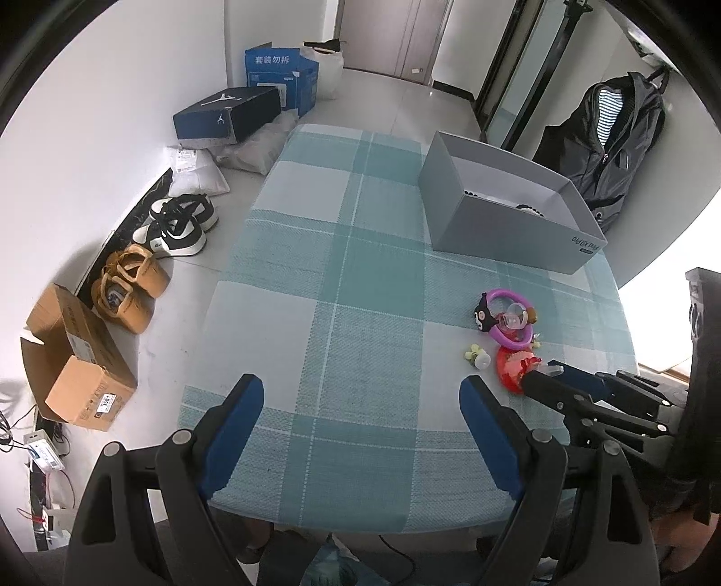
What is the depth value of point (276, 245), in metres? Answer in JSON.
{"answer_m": 0.199}
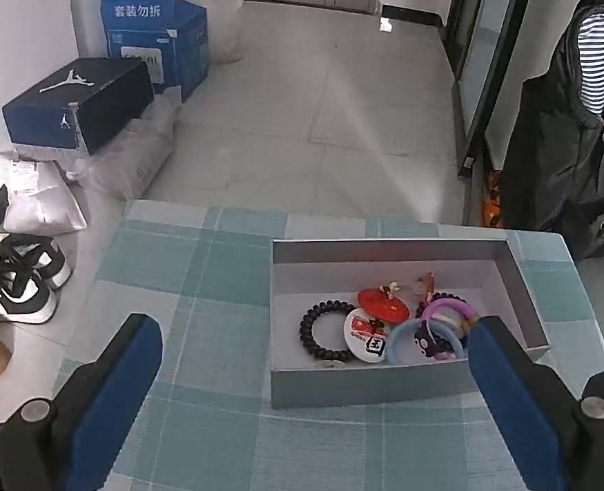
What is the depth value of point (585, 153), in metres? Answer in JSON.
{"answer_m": 0.436}
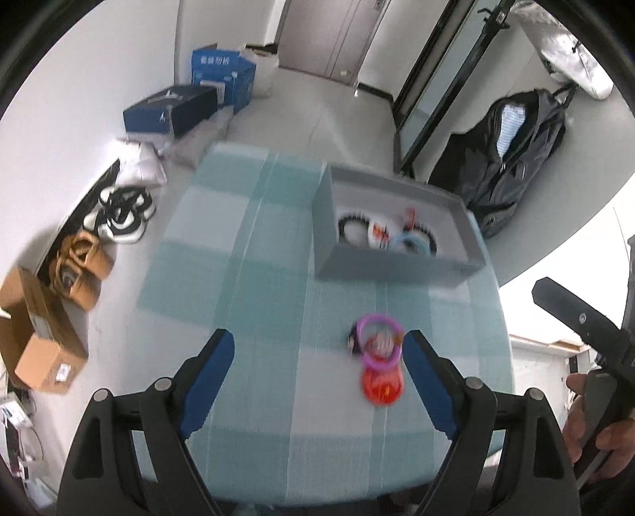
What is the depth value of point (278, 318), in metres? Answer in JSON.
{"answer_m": 0.203}
